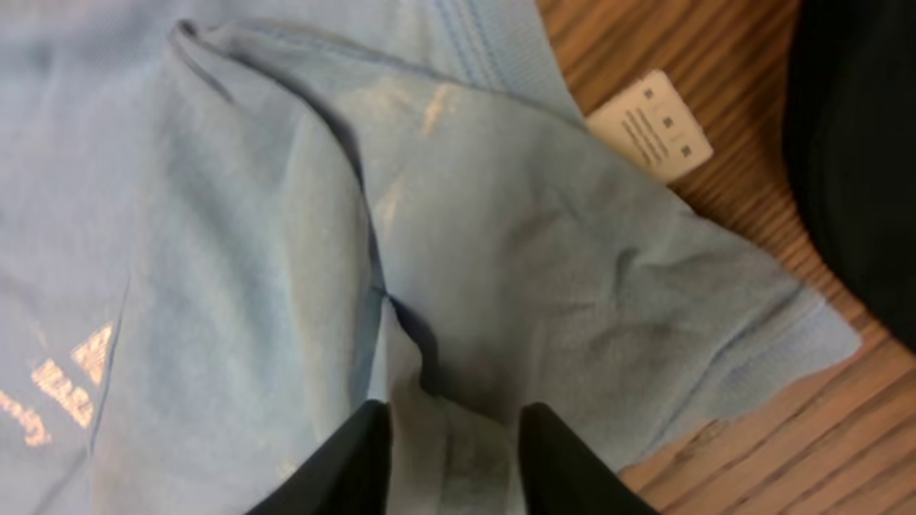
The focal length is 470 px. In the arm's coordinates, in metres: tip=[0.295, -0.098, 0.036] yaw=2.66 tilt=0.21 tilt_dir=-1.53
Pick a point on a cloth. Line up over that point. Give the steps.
Cloth: pixel (329, 223)
Where the gripper would land: (466, 354)
Error right in the picture ≈ -0.036 m
Error up in the picture ≈ 0.036 m
Picture right, in the arm's axes = (cos(yaw), sin(yaw)) = (cos(2.66), sin(2.66)) = (-0.886, 0.463)
Picture up, in the arm's axes = (-sin(yaw), cos(yaw)) = (-0.463, -0.886)
Move = error right · picture right + error up · picture up = -0.036 · (-0.886, 0.463) + 0.036 · (-0.463, -0.886) = (0.015, -0.049) m
Target = tip + move = (0.295, -0.098) + (0.015, -0.049) = (0.310, -0.147) m
Distance to move = √(0.015² + (-0.049)²) = 0.051 m
Lined up before moving (within 0.02 m)? 0.051 ≥ 0.02, so no
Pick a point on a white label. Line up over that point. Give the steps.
White label: pixel (644, 122)
Where the gripper would land: (466, 354)
Error right in the picture ≈ 0.044 m
Error up in the picture ≈ 0.063 m
Picture right, in the arm's axes = (cos(yaw), sin(yaw)) = (cos(2.66), sin(2.66)) = (-0.886, 0.463)
Picture up, in the arm's axes = (-sin(yaw), cos(yaw)) = (-0.463, -0.886)
Move = error right · picture right + error up · picture up = 0.044 · (-0.886, 0.463) + 0.063 · (-0.463, -0.886) = (-0.068, -0.035) m
Target = tip + move = (0.295, -0.098) + (-0.068, -0.035) = (0.227, -0.133) m
Distance to move = √((-0.068)² + (-0.035)²) = 0.076 m
Lined up before moving (within 0.02 m)? 0.076 ≥ 0.02, so no
